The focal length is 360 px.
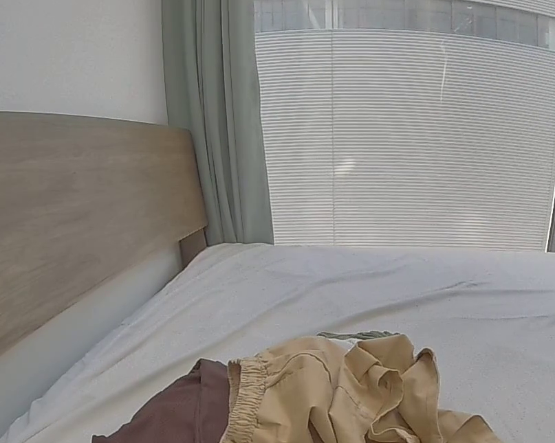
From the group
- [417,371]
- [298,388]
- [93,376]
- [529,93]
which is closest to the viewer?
[298,388]

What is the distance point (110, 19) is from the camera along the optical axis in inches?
39.34

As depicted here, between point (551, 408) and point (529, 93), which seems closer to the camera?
point (551, 408)

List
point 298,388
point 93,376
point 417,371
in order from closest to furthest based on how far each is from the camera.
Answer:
point 298,388 < point 417,371 < point 93,376

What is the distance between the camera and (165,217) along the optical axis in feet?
3.813

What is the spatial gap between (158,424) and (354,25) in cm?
156.8

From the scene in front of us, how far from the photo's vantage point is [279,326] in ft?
2.403

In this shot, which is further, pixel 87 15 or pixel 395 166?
pixel 395 166

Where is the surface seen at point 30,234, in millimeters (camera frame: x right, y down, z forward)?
(-462, 4, 615)

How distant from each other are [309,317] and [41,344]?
0.558 metres

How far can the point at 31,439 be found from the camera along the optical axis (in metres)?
0.407

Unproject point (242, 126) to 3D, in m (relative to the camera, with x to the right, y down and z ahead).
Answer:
(-0.134, -0.362, 1.374)

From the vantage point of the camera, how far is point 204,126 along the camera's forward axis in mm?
1407

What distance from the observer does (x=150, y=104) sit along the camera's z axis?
4.225 feet

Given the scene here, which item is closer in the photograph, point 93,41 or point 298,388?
point 298,388

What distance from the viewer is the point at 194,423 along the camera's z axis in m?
0.390

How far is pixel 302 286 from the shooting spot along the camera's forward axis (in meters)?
0.958

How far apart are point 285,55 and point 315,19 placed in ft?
0.644

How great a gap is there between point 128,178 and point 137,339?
466mm

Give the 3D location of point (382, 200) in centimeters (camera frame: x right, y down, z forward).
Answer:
(44.5, -10.2, 151.3)

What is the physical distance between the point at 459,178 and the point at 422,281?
0.714 metres

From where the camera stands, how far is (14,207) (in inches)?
23.03

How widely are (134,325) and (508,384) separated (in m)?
0.774
